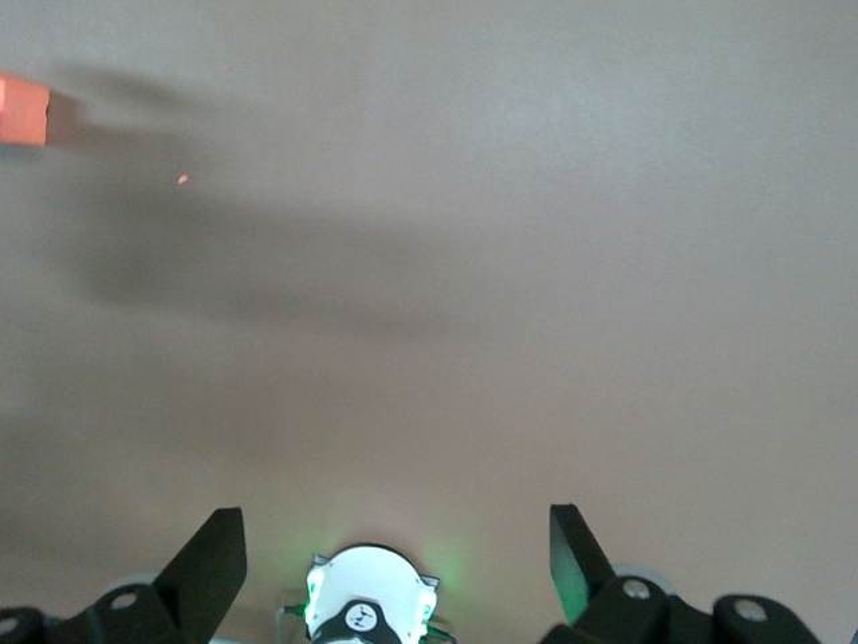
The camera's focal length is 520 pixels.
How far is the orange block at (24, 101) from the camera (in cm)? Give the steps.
Real span ≈ 6.8 cm
Endpoints: (24, 79), (24, 144)
Span in the image = 144 - 79 = 65 px
Distance = focal length · real span / span in the image = 520 · 6.8 / 65 = 54.4 cm
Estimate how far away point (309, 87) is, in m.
0.56
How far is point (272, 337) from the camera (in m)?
0.66
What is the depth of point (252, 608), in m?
0.81
